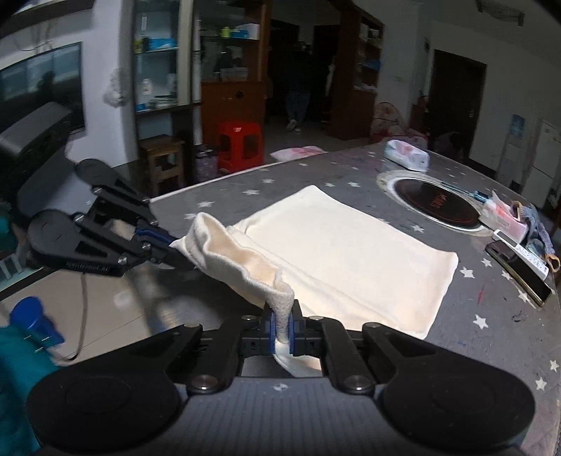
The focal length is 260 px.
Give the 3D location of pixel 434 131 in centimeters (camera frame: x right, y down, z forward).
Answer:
(270.1, -195.4, 366.6)

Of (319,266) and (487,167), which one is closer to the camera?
(319,266)

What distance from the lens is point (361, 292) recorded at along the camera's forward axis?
0.884 feet

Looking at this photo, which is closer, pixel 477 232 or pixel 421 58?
pixel 477 232

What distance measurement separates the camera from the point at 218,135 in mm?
1998

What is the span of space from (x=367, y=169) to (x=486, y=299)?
44.1 cm

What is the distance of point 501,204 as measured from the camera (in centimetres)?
40.5

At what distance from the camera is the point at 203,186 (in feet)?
1.54

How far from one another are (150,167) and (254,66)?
142.2 cm

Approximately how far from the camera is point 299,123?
14.109 ft

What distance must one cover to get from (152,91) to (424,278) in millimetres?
1664

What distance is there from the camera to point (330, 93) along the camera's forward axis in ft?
11.54

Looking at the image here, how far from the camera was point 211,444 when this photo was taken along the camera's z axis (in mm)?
36

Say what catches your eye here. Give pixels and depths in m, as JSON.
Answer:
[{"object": "burner", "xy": [438, 205], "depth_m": 0.501}, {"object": "cloth", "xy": [344, 253], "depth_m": 0.324}, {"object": "tissue pack", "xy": [406, 154], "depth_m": 0.656}, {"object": "counter", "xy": [491, 333], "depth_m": 0.222}, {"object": "red stool", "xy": [240, 143], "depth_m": 1.907}]

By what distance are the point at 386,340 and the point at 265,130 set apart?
3972 mm

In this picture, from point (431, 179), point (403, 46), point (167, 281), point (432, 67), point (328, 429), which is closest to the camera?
point (328, 429)

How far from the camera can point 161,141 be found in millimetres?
1506

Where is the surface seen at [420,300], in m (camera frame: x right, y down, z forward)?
(0.160, 0.065, 0.262)
